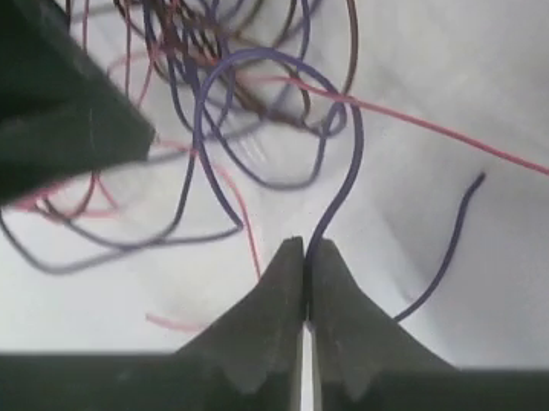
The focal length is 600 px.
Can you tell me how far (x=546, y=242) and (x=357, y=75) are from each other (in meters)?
0.074

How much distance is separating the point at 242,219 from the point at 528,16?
110mm

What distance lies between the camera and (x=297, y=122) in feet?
0.638

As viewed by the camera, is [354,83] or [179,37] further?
[179,37]

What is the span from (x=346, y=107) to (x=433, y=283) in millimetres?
60

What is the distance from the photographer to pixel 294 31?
0.194 metres

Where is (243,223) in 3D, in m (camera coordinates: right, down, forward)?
(-0.010, 0.006, 0.206)

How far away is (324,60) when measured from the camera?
0.620 feet

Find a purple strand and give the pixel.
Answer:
(355,161)

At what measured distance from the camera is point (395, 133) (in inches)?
7.03

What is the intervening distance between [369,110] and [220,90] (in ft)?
0.181

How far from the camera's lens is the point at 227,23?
20.6cm

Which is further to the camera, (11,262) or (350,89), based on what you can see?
(11,262)

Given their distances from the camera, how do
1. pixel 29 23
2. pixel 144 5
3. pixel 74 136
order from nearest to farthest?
pixel 29 23, pixel 74 136, pixel 144 5

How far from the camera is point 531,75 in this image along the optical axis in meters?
0.159

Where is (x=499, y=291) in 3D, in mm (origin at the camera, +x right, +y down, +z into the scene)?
(64, 24, 166)

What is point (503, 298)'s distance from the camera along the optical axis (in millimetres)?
165

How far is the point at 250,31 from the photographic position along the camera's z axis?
0.202 m
